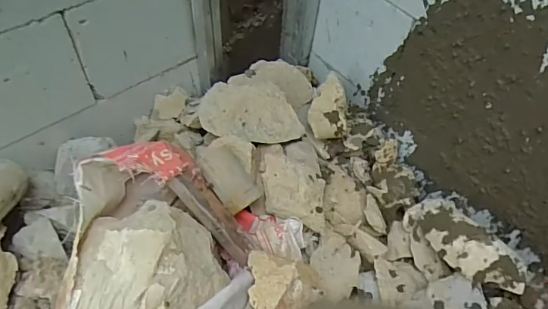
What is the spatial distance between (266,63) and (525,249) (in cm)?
58.2

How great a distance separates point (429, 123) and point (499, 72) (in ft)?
0.569

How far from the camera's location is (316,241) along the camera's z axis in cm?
79.9

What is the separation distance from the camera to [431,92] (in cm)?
75.1

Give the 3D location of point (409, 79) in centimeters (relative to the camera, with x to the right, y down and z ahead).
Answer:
(23.5, -13.1, 77.6)

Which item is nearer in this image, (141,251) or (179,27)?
(141,251)

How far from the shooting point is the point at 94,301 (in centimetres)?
58.3

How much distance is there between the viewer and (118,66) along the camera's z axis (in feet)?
2.609

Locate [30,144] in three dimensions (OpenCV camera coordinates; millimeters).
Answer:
(-419, -18, 767)

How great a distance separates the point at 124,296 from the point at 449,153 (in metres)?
0.574

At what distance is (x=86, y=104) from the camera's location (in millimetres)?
796

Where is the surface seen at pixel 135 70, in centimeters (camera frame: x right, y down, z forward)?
(-25.7, -15.6, 82.6)

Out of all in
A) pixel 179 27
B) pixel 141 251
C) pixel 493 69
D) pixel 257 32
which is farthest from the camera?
pixel 257 32

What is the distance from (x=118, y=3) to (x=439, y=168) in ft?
2.054

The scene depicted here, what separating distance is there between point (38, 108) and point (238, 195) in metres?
0.369

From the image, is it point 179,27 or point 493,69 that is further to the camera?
point 179,27

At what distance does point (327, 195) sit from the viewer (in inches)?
32.72

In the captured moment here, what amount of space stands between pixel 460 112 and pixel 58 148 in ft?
2.297

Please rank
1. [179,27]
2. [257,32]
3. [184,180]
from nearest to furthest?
[184,180], [179,27], [257,32]

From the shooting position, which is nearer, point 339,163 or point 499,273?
point 499,273

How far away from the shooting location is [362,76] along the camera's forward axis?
86.4 cm

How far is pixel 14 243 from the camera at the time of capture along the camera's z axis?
2.416ft

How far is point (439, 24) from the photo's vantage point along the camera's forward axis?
26.49 inches
